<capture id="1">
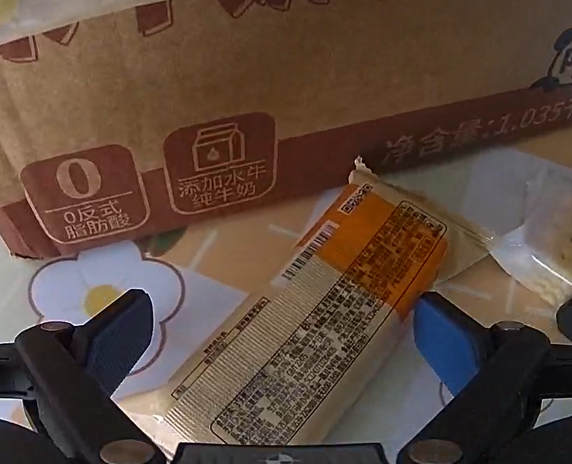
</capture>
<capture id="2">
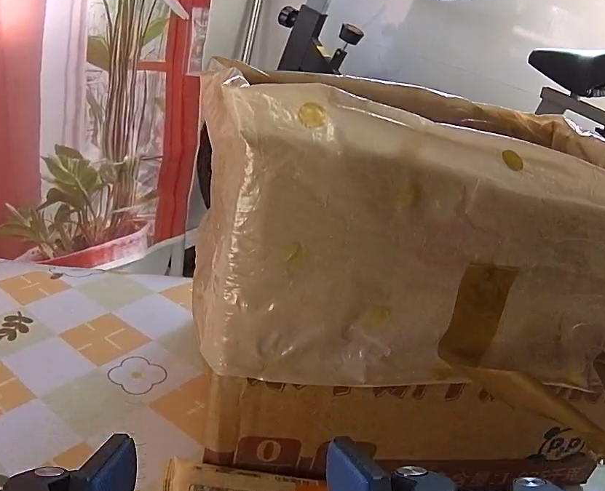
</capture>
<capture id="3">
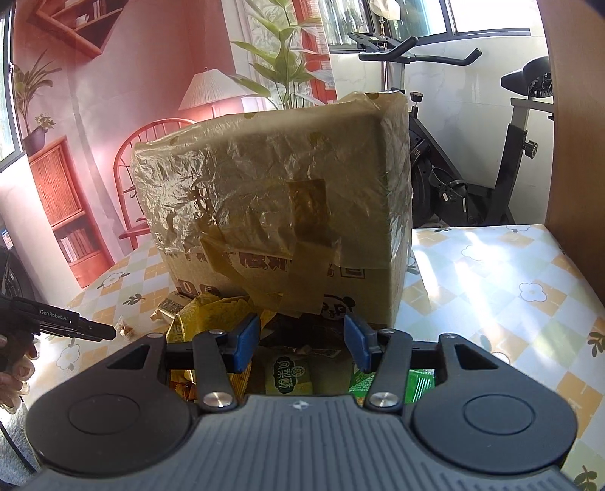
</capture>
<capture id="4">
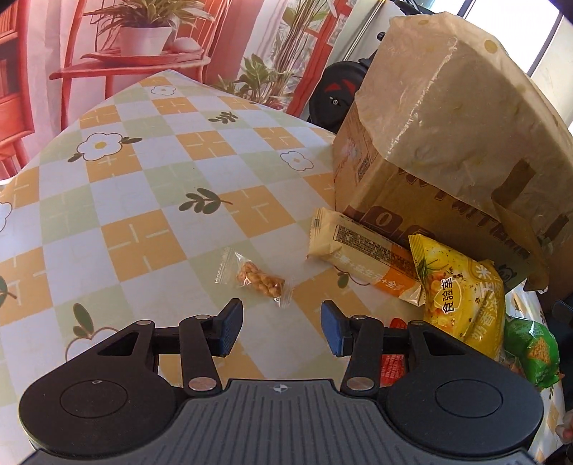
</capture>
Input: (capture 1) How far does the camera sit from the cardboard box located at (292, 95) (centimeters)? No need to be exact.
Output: 15 cm
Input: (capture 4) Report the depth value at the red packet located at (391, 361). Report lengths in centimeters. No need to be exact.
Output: 18 cm
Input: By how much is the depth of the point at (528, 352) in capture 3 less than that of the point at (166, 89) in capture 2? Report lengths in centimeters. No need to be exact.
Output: 84 cm
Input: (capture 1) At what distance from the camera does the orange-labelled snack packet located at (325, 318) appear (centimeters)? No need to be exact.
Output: 14 cm
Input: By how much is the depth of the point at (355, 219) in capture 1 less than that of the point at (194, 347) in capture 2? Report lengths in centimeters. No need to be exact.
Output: 26 cm
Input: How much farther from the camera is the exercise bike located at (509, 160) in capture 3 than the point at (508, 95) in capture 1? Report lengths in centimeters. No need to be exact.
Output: 47 cm
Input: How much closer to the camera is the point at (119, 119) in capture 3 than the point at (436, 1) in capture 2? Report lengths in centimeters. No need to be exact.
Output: 56 cm
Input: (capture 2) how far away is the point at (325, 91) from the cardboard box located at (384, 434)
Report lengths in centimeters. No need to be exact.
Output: 19 cm
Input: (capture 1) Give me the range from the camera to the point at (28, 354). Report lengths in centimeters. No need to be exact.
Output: 8 cm
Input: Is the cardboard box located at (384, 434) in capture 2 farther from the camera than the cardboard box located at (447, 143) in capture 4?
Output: yes
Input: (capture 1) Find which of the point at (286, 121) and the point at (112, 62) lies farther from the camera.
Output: the point at (286, 121)
